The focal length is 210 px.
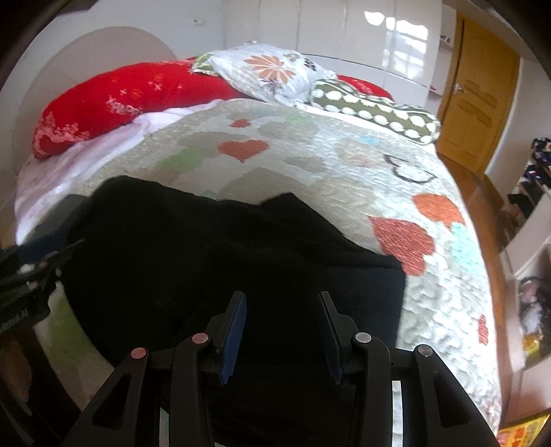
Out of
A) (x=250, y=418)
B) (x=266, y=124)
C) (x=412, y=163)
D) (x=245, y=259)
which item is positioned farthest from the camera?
(x=266, y=124)

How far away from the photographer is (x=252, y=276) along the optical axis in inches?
6.32

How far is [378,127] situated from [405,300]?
0.53 meters

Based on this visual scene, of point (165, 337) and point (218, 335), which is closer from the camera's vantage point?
point (218, 335)

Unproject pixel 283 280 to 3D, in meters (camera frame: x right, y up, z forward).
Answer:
(0.005, -0.028, 0.159)

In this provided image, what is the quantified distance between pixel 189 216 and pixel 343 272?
0.495 ft

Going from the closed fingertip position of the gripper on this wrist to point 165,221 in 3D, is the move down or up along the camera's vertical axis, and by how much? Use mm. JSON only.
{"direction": "up", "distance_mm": 58}

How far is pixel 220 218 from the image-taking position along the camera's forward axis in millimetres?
201

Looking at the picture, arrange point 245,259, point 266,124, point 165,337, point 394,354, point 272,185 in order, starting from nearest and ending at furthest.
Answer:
point 394,354 → point 165,337 → point 245,259 → point 272,185 → point 266,124

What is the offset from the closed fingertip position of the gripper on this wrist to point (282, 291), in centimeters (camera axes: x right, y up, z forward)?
(0.3, 0.2, 2.5)

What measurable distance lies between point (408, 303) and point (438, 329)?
0.05 metres

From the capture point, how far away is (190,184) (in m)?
0.28

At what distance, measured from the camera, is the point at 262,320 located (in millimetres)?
141

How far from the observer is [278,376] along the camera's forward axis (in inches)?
4.58

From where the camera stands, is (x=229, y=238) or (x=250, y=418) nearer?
(x=250, y=418)

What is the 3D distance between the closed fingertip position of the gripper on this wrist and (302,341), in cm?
3.3

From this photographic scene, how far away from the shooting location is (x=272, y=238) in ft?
0.62

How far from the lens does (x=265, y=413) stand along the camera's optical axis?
3.95 inches

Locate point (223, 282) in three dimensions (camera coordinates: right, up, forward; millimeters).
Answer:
(-41, -29, 158)

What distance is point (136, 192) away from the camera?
7.71 inches

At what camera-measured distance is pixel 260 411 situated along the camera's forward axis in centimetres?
10.1

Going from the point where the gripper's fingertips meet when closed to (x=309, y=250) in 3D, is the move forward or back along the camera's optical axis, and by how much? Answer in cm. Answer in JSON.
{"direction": "forward", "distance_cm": 5.2}

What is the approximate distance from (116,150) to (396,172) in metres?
0.61

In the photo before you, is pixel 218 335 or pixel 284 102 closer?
pixel 218 335

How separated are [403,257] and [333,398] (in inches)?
6.47

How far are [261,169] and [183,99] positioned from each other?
551 mm

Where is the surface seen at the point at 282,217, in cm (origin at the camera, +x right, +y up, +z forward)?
(0.5, 2.6, 20.6)
